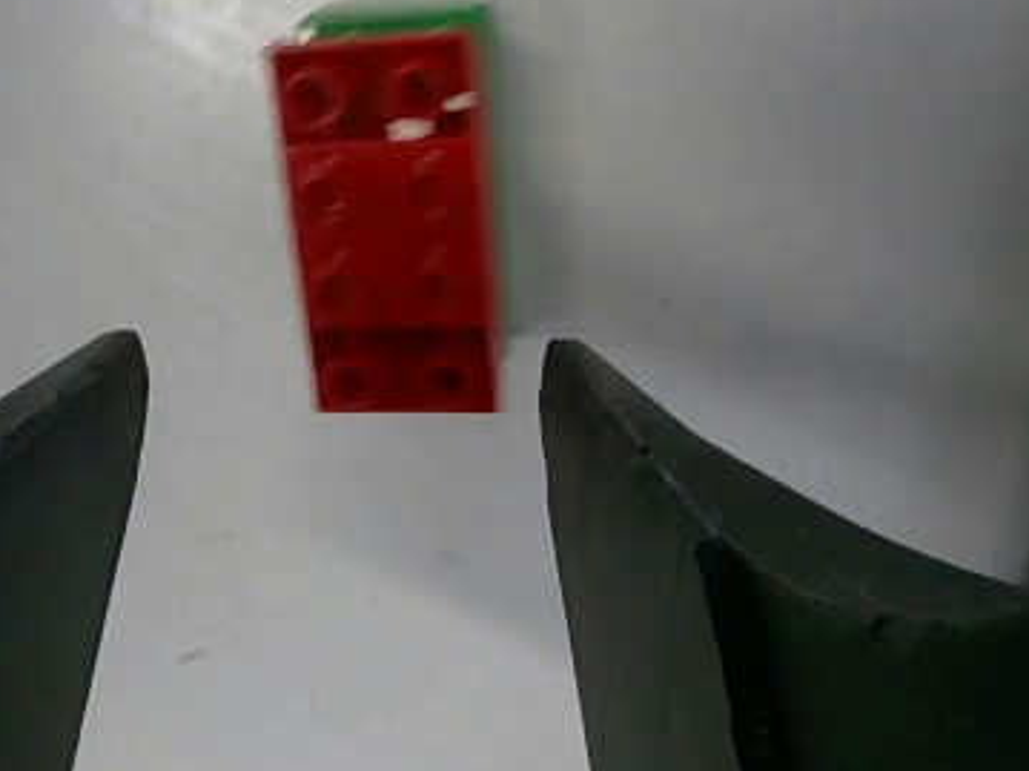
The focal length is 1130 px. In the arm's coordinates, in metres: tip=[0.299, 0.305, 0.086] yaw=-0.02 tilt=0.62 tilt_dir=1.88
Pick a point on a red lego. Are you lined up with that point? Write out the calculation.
Red lego: pixel (385, 136)
Going straight down, the gripper lands at: (405, 265)
Error right in the image ≈ -0.003 m
Error up in the image ≈ 0.021 m
Image right, in the arm's axes = (cos(yaw), sin(yaw)) = (cos(-0.02), sin(-0.02)) = (1.000, -0.020)
Image up, in the arm's axes = (-sin(yaw), cos(yaw)) = (0.020, 1.000)
Move = error right · image right + error up · image up = -0.003 · (1.000, -0.020) + 0.021 · (0.020, 1.000) = (-0.003, 0.021) m
New position = tip + move = (0.299, 0.305) + (-0.003, 0.021) = (0.296, 0.326) m
Distance to move = √((-0.003)² + 0.021²) = 0.021 m
Lined up (within 0.02 m)? 0.021 ≥ 0.02, so no
